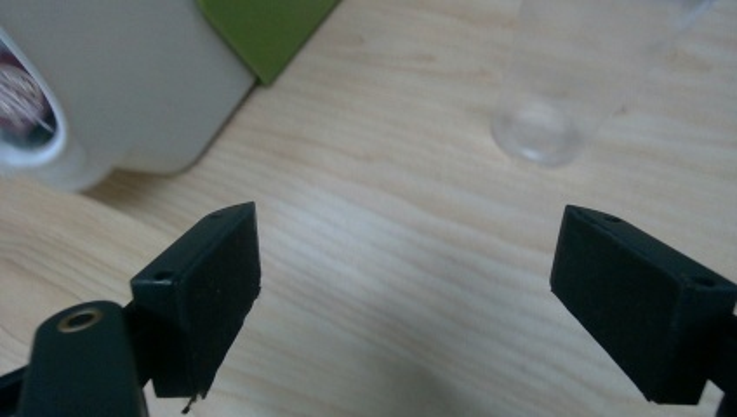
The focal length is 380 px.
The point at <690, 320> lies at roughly 61 mm from the camera.
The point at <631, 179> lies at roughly 190 mm from the camera.
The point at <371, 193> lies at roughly 186 mm from the camera.
